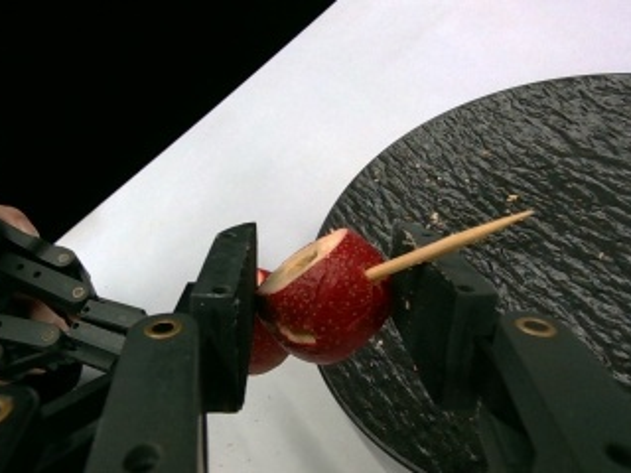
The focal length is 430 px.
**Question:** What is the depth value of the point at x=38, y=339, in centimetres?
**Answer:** 16.7 cm

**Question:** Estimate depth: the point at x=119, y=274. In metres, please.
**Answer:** 0.383 m

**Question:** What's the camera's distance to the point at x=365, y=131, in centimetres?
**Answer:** 33.3 cm

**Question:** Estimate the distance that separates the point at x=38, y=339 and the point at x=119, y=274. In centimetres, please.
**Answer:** 22.6 cm

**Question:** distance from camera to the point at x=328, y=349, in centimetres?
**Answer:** 8.7 cm

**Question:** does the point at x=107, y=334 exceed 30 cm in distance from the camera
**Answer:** no

